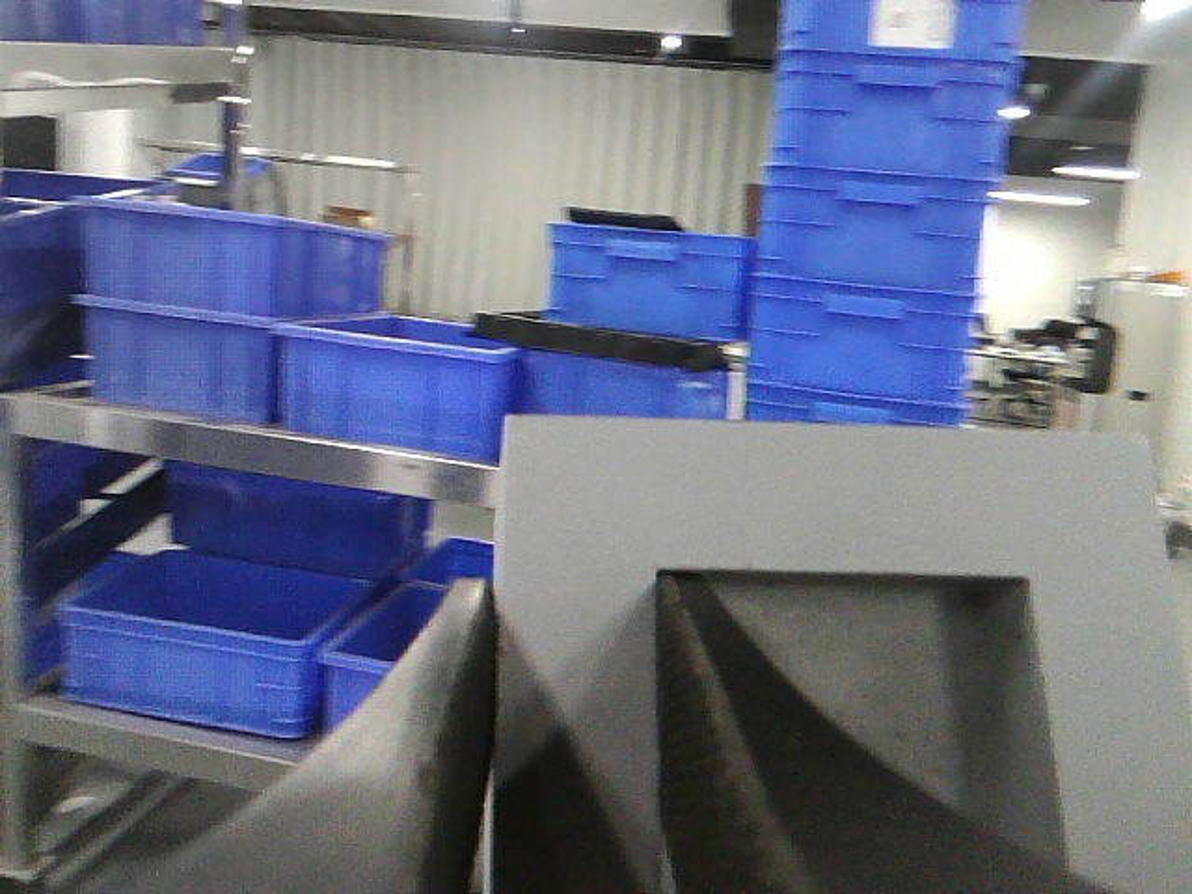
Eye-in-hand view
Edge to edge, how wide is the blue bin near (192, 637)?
Just about 0.43 m.
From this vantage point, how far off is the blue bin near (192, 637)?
It's 1.47 m away.
